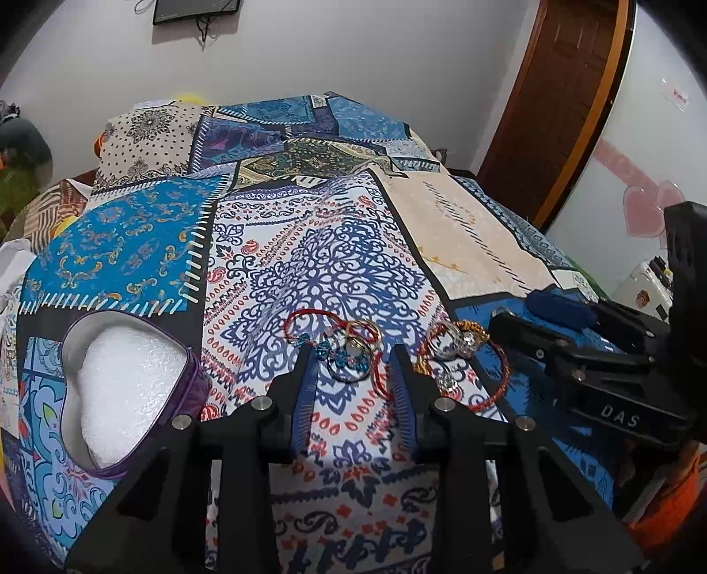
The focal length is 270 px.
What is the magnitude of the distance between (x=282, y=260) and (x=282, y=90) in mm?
1338

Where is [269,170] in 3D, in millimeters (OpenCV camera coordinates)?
(-118, -161, 345)

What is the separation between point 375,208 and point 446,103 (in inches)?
70.91

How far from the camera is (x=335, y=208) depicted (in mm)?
220

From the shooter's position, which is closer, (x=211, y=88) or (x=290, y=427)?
(x=290, y=427)

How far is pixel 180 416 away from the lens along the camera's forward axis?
0.207ft

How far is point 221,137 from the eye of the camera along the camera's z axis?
0.45 metres

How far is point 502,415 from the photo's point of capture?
0.344ft

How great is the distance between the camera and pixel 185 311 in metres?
0.17

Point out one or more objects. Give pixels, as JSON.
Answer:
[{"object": "wooden door", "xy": [561, 102]}, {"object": "purple heart-shaped box", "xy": [128, 380]}]

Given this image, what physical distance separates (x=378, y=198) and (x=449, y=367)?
15.8cm

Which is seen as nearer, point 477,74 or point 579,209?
point 579,209

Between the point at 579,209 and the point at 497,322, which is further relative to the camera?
the point at 579,209

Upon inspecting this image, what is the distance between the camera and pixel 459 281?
0.18 meters

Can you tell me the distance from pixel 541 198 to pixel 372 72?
1.31 m

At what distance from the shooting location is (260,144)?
503mm

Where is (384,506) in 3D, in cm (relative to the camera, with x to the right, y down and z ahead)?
(1.1, 8.1, 7.4)

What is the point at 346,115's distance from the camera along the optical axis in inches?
24.06
